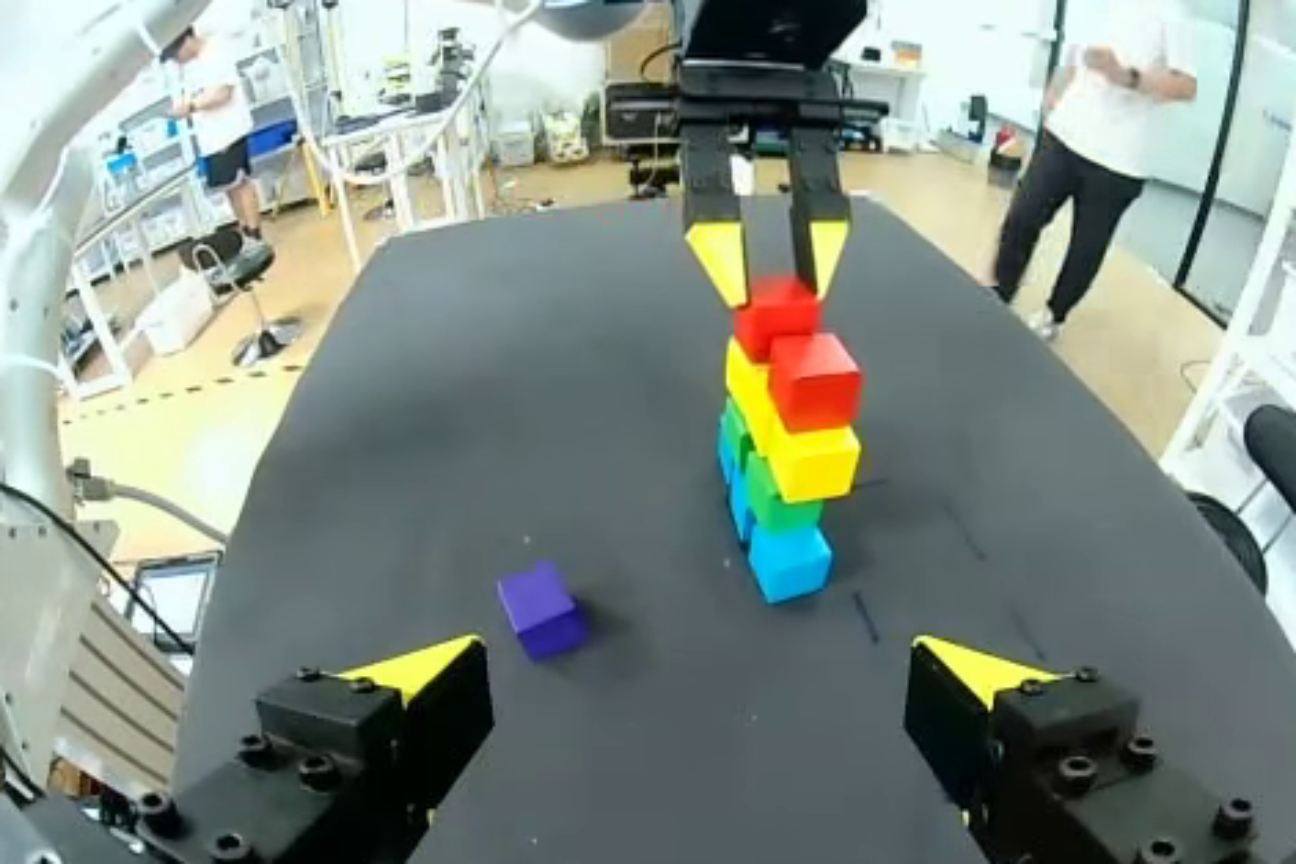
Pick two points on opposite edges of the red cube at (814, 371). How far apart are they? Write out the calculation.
Actual span ≈ 4.1 cm
Endpoints: (814, 334), (814, 430)
Span in pixels = 430 - 334 = 96 px
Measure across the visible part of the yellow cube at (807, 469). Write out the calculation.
Actual span ≈ 3.1 cm
Endpoints: (804, 501), (812, 432)
Span in pixels = √((812 - 804)² + (501 - 432)²) = 69 px
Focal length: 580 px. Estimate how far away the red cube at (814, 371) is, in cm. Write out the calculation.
Depth = focal length · actual span / span in pixels = 580 · 4.1 / 96 = 24.8 cm
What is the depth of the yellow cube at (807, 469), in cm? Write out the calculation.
Depth = focal length · actual span / span in pixels = 580 · 3.1 / 69 = 26.1 cm
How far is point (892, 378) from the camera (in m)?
0.431
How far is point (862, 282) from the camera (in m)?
0.551
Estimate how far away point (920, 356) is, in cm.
45.5
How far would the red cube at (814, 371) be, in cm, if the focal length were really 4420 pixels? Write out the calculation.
Depth = focal length · actual span / span in pixels = 4420 · 4.1 / 96 = 188.8 cm
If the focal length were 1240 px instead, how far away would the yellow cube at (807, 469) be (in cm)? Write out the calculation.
Depth = focal length · actual span / span in pixels = 1240 · 3.1 / 69 = 55.7 cm
